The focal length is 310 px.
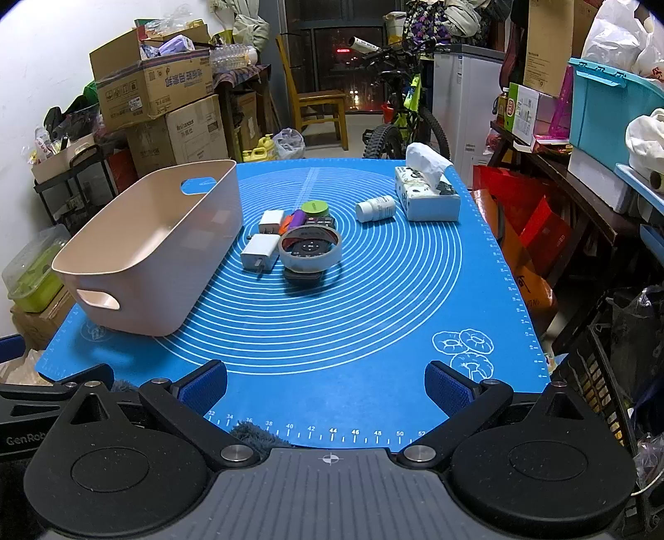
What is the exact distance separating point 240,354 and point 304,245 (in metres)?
0.181

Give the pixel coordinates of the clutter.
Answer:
[297,241]

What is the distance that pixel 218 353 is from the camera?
0.334 metres

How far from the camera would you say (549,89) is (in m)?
0.710

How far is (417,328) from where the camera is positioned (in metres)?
0.343

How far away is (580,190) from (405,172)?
54.6cm

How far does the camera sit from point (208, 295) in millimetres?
405

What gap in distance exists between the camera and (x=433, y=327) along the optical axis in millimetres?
341

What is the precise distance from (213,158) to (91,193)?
61.1cm

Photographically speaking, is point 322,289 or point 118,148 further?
point 118,148

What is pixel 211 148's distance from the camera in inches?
48.55

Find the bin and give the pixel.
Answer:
[153, 245]

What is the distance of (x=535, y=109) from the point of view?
0.759m

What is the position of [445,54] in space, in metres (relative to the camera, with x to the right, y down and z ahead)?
(0.664, -1.377, 1.303)

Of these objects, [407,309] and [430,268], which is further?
[430,268]

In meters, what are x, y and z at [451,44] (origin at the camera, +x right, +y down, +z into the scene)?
(0.648, -1.325, 1.163)

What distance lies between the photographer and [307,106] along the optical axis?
223.0 cm

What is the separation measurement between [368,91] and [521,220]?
8.670 ft

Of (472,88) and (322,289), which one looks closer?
(322,289)
